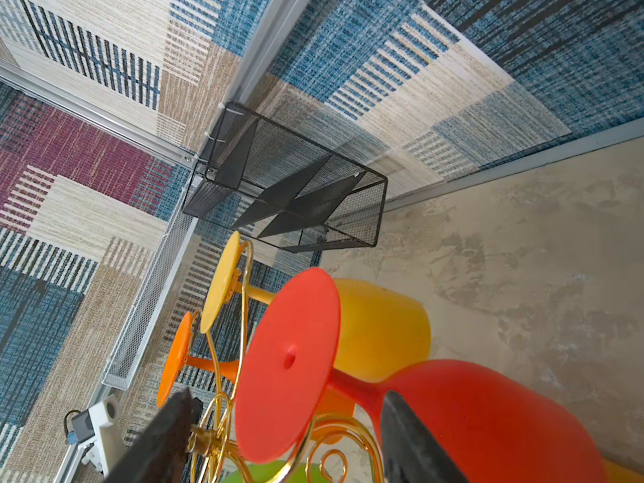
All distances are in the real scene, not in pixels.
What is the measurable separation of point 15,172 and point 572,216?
0.98m

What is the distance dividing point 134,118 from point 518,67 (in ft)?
2.41

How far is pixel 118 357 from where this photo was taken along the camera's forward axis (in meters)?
0.68

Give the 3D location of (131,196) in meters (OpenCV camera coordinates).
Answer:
(-0.465, -0.103, 0.773)

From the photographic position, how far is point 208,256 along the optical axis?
33.50 inches

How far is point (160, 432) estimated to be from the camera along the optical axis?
7.5 cm

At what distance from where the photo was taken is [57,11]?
45.2 cm

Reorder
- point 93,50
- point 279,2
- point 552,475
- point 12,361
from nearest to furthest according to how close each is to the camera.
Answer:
1. point 552,475
2. point 279,2
3. point 93,50
4. point 12,361

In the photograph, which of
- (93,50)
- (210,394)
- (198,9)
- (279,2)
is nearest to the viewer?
(279,2)

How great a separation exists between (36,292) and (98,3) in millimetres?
562

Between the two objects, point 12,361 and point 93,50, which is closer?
point 93,50

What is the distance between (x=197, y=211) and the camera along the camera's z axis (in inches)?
27.23

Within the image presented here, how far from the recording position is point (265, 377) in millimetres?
155

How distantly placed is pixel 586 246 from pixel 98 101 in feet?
2.91

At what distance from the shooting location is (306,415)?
116 millimetres

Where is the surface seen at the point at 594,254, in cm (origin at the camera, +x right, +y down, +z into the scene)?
(27.7, 1.0, 38.5)

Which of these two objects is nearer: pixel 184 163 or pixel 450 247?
pixel 450 247

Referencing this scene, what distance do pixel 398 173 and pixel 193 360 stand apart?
496 mm

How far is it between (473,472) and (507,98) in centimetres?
41.8

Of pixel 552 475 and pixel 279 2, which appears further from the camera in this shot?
pixel 279 2

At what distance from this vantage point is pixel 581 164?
0.42 m

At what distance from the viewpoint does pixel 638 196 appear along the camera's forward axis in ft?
1.21

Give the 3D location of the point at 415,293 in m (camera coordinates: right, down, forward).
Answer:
(0.147, 0.076, 0.578)
